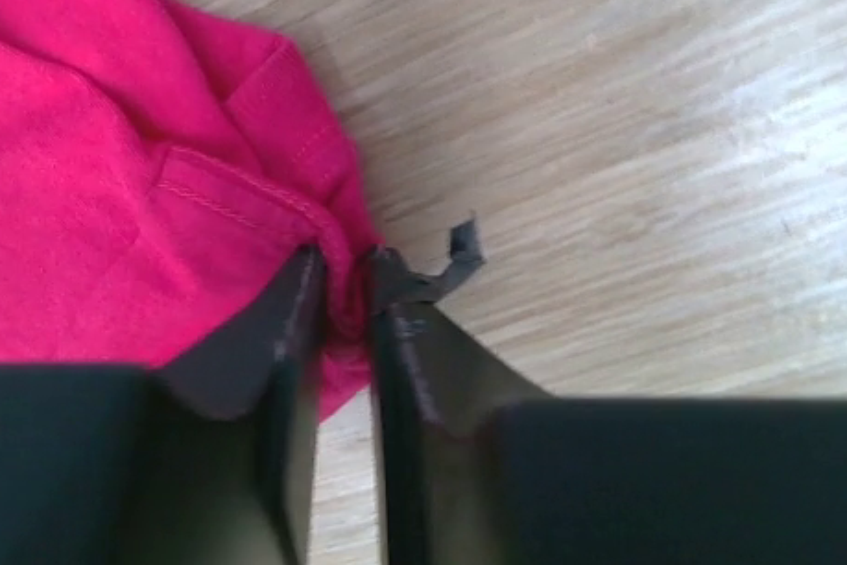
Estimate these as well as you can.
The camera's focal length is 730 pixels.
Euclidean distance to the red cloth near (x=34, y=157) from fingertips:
0.074 m
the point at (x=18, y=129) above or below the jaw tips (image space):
above
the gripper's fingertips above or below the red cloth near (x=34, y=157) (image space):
below
